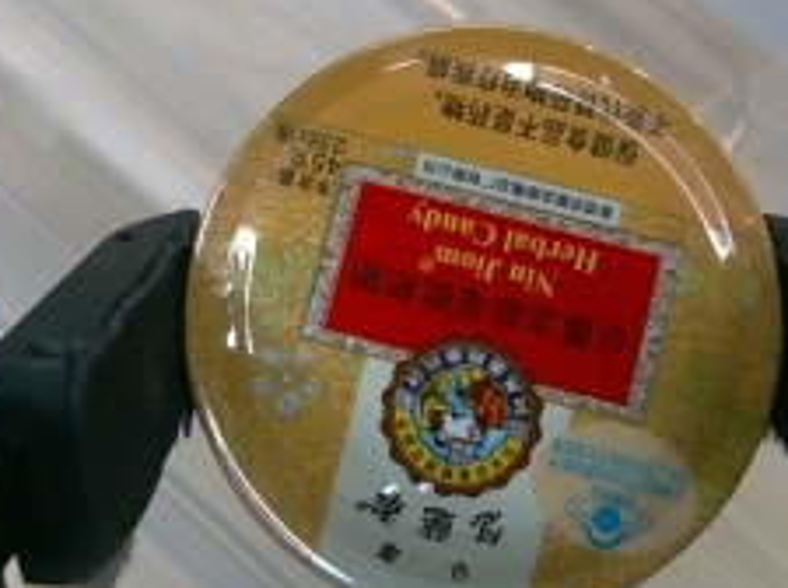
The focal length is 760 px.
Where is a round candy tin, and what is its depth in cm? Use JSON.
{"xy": [485, 302], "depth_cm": 7.7}
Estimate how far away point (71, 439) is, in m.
0.061
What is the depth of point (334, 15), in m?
0.239
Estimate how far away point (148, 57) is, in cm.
23.5
